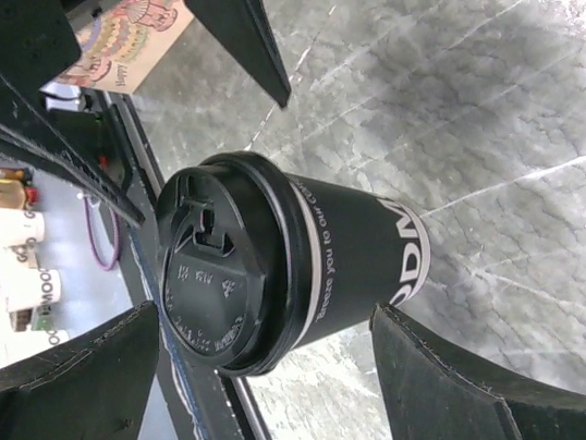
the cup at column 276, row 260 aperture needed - 0.109 m
